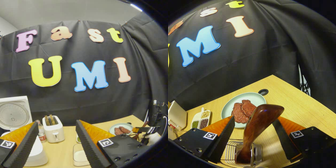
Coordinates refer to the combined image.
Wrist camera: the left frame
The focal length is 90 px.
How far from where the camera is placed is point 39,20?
1619 millimetres

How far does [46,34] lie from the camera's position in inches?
32.09

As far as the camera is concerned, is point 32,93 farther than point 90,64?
No

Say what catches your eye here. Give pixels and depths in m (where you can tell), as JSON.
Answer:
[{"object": "white rice cooker", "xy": [35, 153]}, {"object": "shallow white dish", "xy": [79, 154]}, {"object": "white toaster", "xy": [52, 132], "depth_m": 0.454}, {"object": "small bottle", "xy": [41, 134], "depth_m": 0.457}]

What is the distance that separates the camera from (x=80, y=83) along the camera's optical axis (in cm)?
85.7

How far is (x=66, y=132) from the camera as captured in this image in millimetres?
629

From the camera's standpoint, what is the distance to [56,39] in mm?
846

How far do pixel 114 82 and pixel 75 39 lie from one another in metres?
0.710

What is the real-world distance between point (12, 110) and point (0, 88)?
24.93 inches

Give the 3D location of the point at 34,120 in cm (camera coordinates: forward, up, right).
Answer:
(74.3, -46.6, -50.6)

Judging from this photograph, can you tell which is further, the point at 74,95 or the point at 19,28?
the point at 19,28

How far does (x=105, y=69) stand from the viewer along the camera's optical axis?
919mm

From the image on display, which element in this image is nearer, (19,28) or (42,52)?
(42,52)

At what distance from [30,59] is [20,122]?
2.441 feet

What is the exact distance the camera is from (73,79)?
0.851 m

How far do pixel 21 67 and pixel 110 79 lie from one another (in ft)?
3.281

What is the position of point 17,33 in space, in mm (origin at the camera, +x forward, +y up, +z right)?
(726, 844, -846)

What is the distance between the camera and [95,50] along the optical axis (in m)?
0.919
